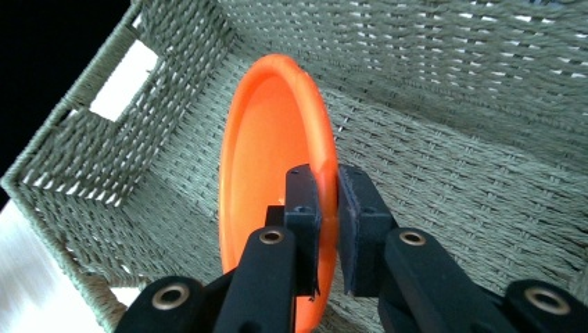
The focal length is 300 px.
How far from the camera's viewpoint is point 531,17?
0.155 metres

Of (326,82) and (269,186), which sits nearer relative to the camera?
(269,186)

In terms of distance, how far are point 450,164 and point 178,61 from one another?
0.916ft

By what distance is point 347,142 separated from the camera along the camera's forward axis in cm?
26.8

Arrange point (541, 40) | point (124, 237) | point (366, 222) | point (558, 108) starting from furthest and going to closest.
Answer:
point (124, 237)
point (558, 108)
point (541, 40)
point (366, 222)

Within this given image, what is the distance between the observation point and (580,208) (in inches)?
7.55

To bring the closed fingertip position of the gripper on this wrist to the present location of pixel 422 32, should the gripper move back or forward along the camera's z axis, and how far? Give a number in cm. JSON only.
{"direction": "forward", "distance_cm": 9.1}

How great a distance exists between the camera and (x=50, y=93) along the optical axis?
1.851ft

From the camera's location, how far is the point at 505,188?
211 mm

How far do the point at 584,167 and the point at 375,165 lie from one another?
0.135 metres

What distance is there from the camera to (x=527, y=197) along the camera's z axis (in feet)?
0.669

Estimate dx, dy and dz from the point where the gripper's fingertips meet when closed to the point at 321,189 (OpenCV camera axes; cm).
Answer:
(0.0, 0.0, -2.0)

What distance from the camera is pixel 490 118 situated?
0.750 feet

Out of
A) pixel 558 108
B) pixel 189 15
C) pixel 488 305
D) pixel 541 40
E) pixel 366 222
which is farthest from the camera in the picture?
pixel 189 15

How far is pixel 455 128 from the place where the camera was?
236 mm

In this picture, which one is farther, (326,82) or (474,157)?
(326,82)

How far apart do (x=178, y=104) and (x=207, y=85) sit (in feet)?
0.138

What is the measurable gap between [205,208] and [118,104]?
0.243 meters

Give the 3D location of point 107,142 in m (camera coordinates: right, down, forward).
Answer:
(-0.185, -0.024, 0.298)

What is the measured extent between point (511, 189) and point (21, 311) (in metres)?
0.532

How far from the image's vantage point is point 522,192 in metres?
0.206

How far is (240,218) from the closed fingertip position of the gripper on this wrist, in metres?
0.133

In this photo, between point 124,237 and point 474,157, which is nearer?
point 474,157

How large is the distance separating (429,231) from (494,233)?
1.61 inches

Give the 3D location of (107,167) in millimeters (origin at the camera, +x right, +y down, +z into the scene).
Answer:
(-191, 1, 308)

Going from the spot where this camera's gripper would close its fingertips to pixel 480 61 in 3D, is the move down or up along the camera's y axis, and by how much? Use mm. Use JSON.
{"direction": "up", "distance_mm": 76}

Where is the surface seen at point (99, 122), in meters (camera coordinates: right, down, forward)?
(-0.184, -0.041, 0.283)
